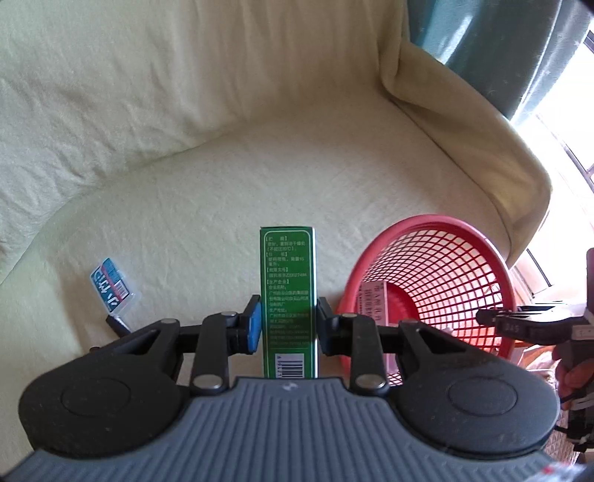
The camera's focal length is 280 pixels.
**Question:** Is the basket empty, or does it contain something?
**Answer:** The basket contains at least one pink and white box.

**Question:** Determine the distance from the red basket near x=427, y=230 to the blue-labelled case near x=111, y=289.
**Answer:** 42.5 centimeters.

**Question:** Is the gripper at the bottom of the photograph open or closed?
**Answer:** Partly open.

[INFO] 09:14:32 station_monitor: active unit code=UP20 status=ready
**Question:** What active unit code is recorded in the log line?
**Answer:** The active unit code recorded is UP20.

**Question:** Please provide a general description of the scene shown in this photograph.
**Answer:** A black gripper is positioned over a seat covered in beige fabric, with a green box between its jaws. A red mesh basket stands to the right, and a small case with a blue label lies to the left. A blue-grey curtain is visible in the upper right corner.

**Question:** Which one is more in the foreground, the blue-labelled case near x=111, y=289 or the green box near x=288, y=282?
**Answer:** The green box.

